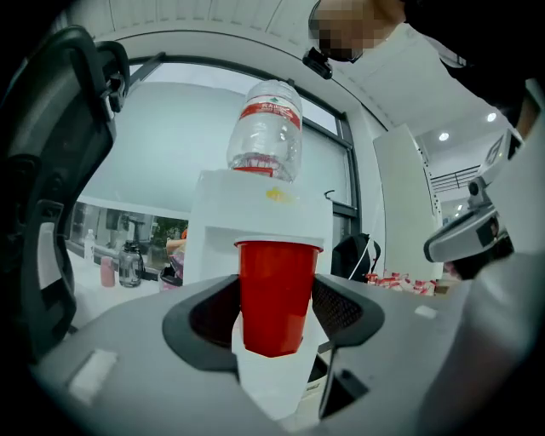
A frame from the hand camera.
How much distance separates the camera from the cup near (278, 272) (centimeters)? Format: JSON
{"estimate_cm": 7}
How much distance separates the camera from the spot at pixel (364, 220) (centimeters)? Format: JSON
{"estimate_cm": 109}
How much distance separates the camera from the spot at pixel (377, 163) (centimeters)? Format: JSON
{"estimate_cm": 100}
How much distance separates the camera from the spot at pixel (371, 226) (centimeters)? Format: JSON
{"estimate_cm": 102}
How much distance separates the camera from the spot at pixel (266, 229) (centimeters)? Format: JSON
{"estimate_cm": 22}
